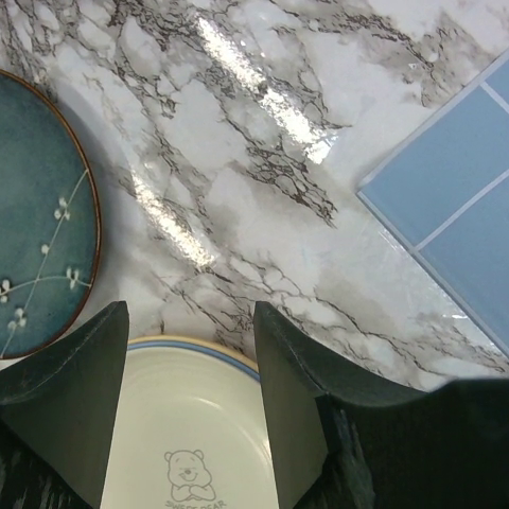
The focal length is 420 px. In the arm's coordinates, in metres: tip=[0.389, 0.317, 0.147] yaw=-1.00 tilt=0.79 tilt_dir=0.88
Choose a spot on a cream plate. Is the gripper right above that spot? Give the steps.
Cream plate: pixel (190, 445)
Spot straight below the gripper: (255, 263)
Gap right in the picture ~ -0.041 m
Gap up in the picture ~ -0.125 m
Picture right, in the arm's axes = (cos(yaw), sin(yaw)) = (cos(-1.00), sin(-1.00)) = (0.540, -0.841)
Picture up, in the arm's axes = (-sin(yaw), cos(yaw)) = (0.841, 0.540)
Move = gap right * picture right + gap up * picture up = -0.041 * (0.540, -0.841) + (-0.125) * (0.841, 0.540) = (-0.127, -0.033) m
Goal = tip + move = (0.389, 0.317) + (-0.127, -0.033) = (0.262, 0.284) m
Distance to move = sqrt((-0.127)**2 + (-0.033)**2) = 0.131 m
Lined up (within 0.02 m)? 0.131 >= 0.02, so no
